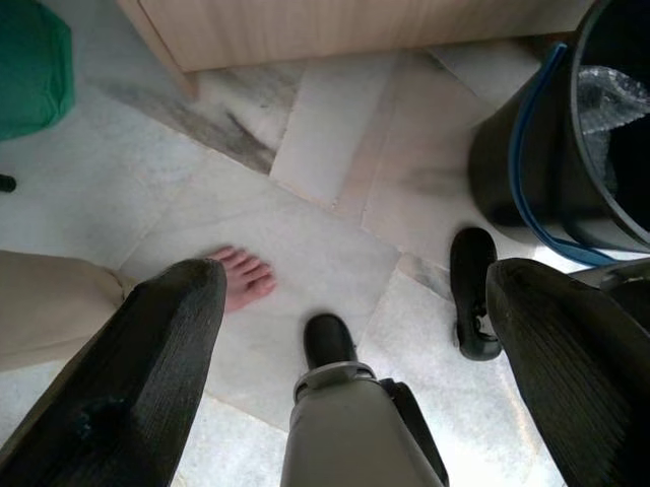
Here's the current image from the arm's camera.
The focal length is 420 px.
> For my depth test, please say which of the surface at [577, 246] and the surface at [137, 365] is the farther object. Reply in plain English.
It's the surface at [577, 246].
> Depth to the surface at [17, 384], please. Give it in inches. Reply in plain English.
Roughly 22.7 inches.
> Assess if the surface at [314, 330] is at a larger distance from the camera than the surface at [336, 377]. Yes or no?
yes
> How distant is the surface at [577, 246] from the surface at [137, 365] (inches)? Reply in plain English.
Roughly 19.3 inches.
